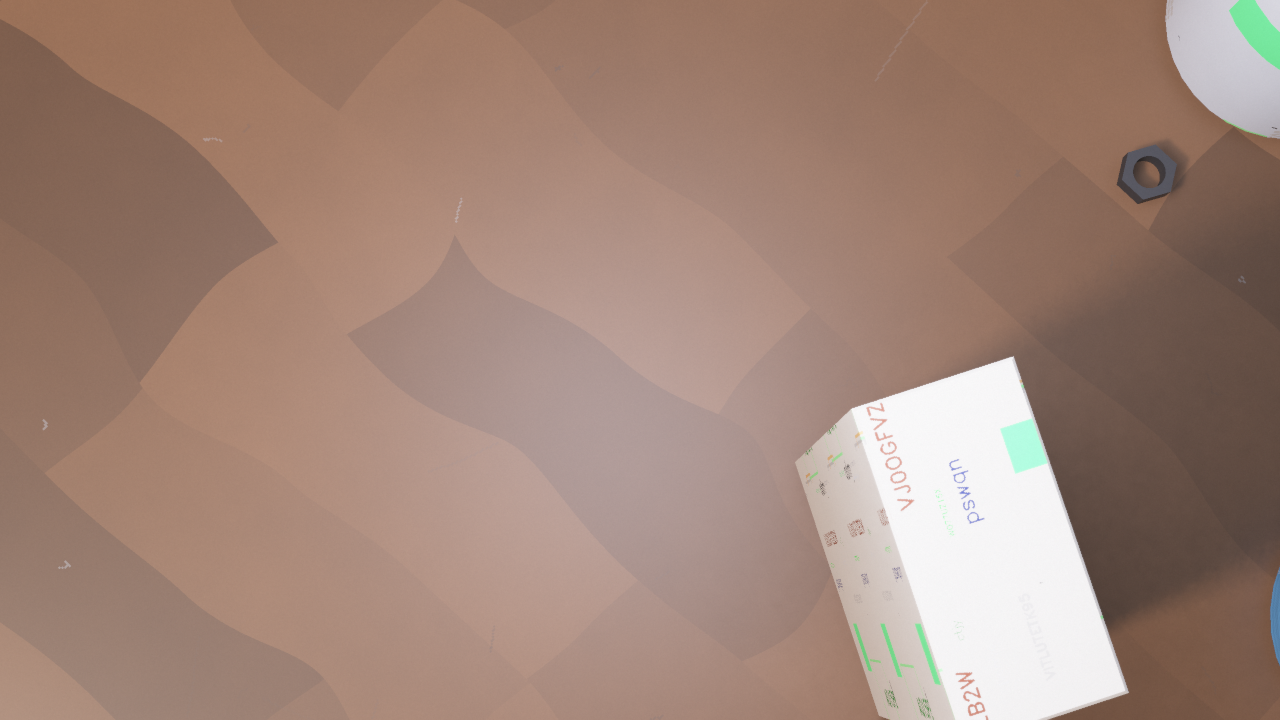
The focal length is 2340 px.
### Along the viewing direction, how far away is the nut @ x=1159, y=162?
Approx. 75.4 cm

### Along the viewing direction, how far away is the box @ x=958, y=555?
Approx. 55.7 cm

### Along the viewing direction, how far away is the surface at x=887, y=682?
Approx. 68.1 cm

### Along the viewing direction, how far away is the surface at x=1211, y=57?
Approx. 72.3 cm

### Along the viewing direction, how far away is the surface at x=828, y=558?
Approx. 73.9 cm

### Along the viewing direction, how far away is the surface at x=1033, y=604?
Approx. 55.6 cm

